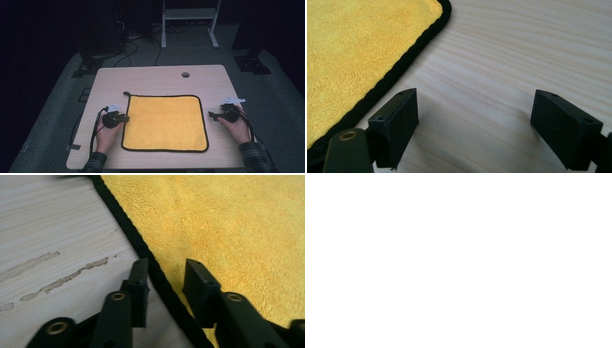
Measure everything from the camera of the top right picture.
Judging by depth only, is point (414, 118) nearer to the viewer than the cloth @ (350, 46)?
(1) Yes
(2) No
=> (1)
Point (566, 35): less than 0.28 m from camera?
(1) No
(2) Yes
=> (2)
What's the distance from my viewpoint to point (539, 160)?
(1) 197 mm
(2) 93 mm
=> (2)
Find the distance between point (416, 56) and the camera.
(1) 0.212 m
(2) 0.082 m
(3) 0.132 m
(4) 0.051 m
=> (3)
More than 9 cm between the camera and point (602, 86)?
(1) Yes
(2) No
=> (1)
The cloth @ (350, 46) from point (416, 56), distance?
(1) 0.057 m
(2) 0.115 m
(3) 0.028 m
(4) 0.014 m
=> (1)
